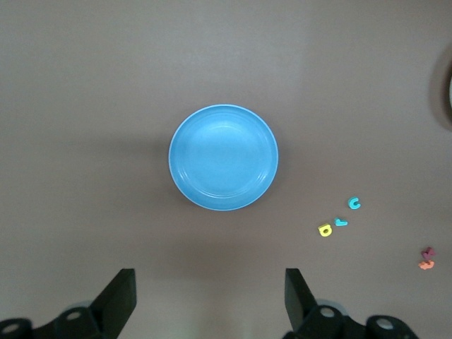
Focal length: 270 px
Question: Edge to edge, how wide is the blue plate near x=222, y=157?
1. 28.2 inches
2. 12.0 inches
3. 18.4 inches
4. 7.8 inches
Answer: 4. 7.8 inches

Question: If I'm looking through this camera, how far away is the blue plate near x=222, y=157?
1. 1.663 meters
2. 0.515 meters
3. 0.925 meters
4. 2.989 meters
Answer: 2. 0.515 meters

